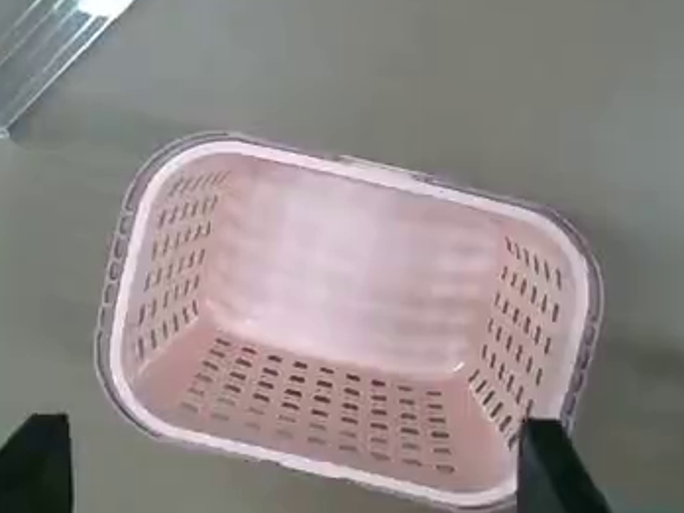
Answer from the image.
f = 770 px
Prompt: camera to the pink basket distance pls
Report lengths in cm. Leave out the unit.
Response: 64.0

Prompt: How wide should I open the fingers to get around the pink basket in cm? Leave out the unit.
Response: 19.9

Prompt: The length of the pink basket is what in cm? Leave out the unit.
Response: 29.6

